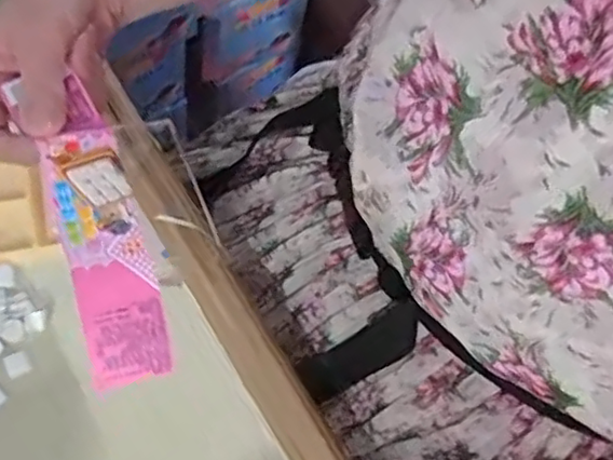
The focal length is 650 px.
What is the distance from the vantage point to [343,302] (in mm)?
394

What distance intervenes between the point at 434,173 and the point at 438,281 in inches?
1.72

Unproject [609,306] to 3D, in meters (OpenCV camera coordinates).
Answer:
(0.095, 0.025, 0.231)

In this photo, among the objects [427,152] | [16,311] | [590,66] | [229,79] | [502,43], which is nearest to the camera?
[590,66]

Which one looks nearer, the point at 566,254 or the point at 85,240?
the point at 566,254

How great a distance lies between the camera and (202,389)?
374 mm

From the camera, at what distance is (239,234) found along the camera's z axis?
0.436 m

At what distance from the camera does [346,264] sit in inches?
15.53

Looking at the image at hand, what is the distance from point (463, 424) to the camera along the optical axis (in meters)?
0.376

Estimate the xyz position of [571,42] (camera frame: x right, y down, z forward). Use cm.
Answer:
(7.5, -5.4, 21.2)

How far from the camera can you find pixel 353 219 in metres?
0.401

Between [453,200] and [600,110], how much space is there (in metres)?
0.062

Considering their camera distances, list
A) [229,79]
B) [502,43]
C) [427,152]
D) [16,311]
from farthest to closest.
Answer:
[229,79] → [16,311] → [427,152] → [502,43]

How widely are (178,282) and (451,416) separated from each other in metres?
0.173

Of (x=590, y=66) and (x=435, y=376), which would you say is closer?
(x=590, y=66)

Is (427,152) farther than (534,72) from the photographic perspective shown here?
Yes

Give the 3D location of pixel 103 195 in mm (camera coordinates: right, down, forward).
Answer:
(-90, -15, 281)

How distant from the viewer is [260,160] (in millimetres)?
454

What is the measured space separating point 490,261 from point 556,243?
0.086 ft

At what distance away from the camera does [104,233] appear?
273 millimetres

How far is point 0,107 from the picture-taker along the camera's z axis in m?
0.298

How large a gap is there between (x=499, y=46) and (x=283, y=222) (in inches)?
8.39

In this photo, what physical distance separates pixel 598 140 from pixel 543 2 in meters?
0.044
